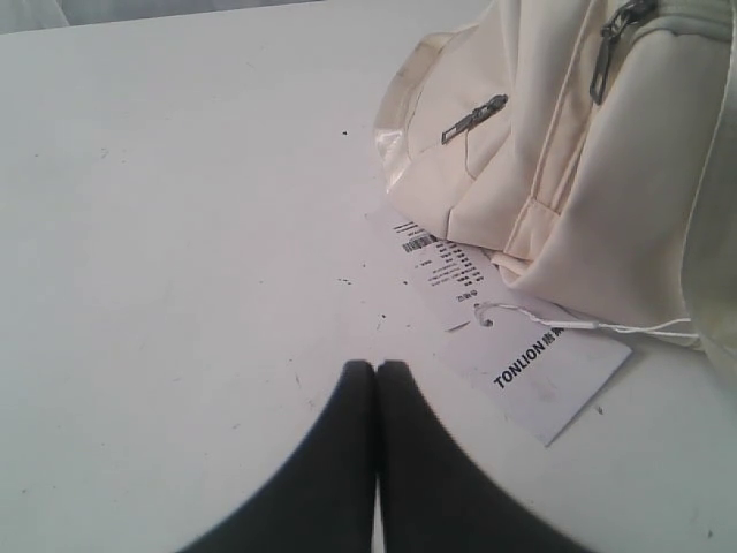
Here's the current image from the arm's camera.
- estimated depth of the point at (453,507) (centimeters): 6.8
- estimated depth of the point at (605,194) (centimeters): 19.6
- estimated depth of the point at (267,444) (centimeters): 23.6
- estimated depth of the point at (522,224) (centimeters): 24.7
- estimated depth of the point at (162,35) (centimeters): 63.8
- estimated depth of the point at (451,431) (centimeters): 23.4
